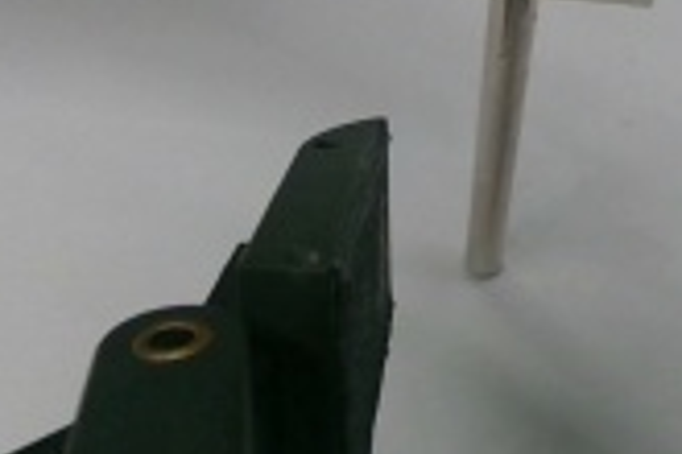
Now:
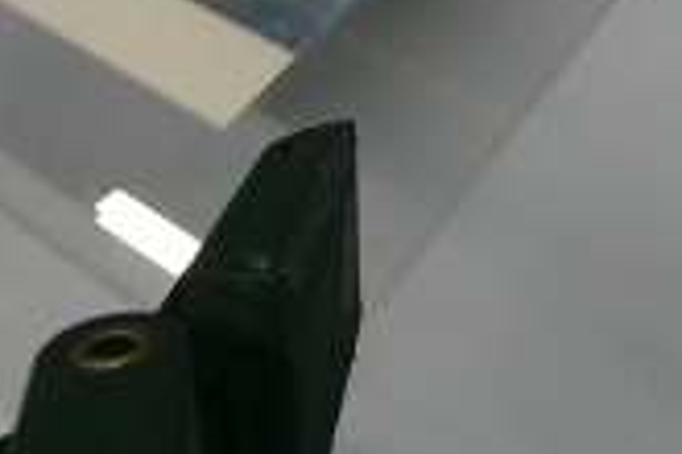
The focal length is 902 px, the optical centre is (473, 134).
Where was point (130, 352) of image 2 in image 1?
on the gripper
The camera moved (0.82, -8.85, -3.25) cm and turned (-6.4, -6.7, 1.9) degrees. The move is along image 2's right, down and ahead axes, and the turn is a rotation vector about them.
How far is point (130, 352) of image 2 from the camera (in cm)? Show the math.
Same point in image 1: it moves with the camera, so can't triangulate
Estimated depth ~ 6.9 cm
